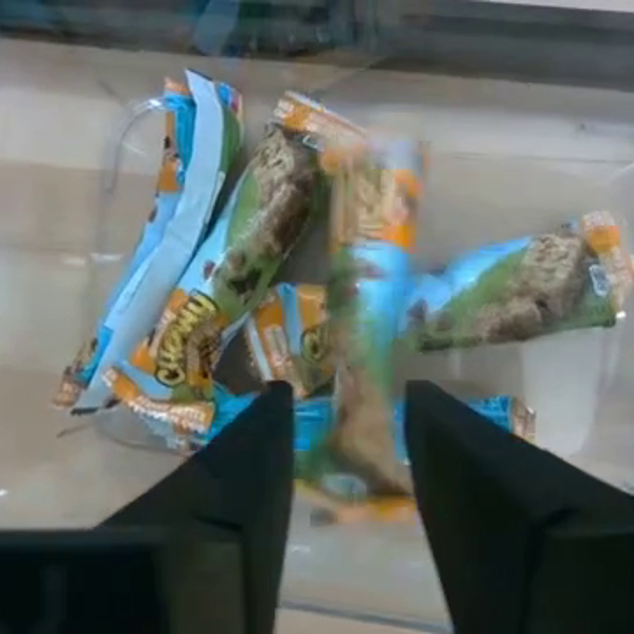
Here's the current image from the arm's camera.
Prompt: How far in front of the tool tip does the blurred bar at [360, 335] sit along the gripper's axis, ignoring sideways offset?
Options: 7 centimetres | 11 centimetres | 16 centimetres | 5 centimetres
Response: 7 centimetres

